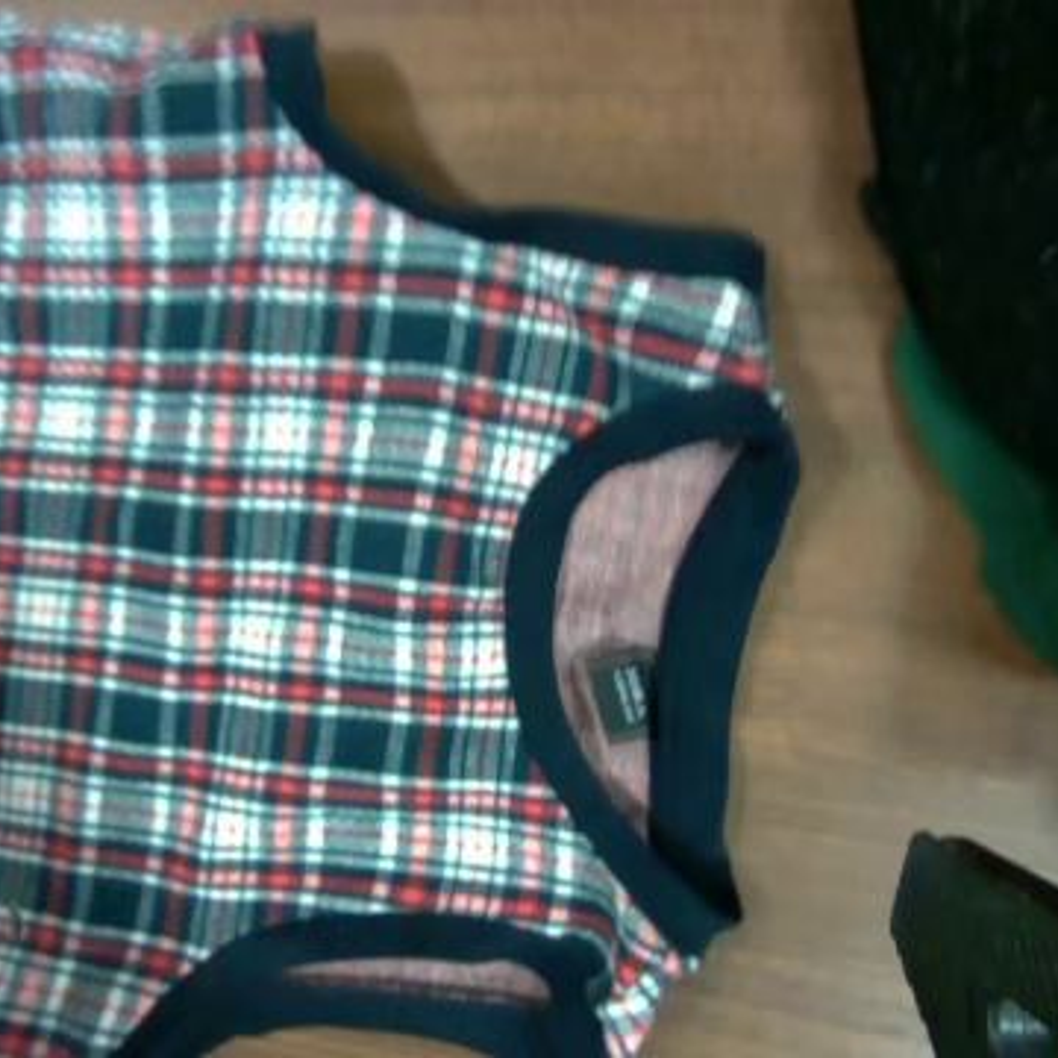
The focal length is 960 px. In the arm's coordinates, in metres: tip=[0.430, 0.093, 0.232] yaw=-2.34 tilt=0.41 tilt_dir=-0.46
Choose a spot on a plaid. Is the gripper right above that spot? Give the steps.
Plaid: pixel (69, 524)
Going straight down, the gripper lands at: (555, 599)
Error right in the picture ≈ -0.183 m
Error up in the picture ≈ 0.023 m
Picture right, in the arm's axes = (cos(yaw), sin(yaw)) = (cos(-2.34), sin(-2.34)) = (-0.696, -0.718)
Picture up, in the arm's axes = (-sin(yaw), cos(yaw)) = (0.718, -0.696)
Move = error right * picture right + error up * picture up = -0.183 * (-0.696, -0.718) + 0.023 * (0.718, -0.696) = (0.144, 0.115) m
New position = tip + move = (0.430, 0.093) + (0.144, 0.115) = (0.574, 0.208) m
Length of the move = sqrt(0.144^2 + 0.115^2) = 0.184 m
Lined up (within 0.02 m)? 0.184 >= 0.02, so no
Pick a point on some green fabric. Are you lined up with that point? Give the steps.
Green fabric: pixel (1041, 571)
Going straight down, the gripper lands at: (555, 599)
Error right in the picture ≈ 0.152 m
Error up in the picture ≈ 0.014 m
Picture right, in the arm's axes = (cos(yaw), sin(yaw)) = (cos(-2.34), sin(-2.34)) = (-0.696, -0.718)
Picture up, in the arm's axes = (-sin(yaw), cos(yaw)) = (0.718, -0.696)
Move = error right * picture right + error up * picture up = 0.152 * (-0.696, -0.718) + 0.014 * (0.718, -0.696) = (-0.096, -0.119) m
New position = tip + move = (0.430, 0.093) + (-0.096, -0.119) = (0.334, -0.026) m
Length of the move = sqrt((-0.096)^2 + (-0.119)^2) = 0.153 m
Lined up (within 0.02 m)? 0.153 >= 0.02, so no
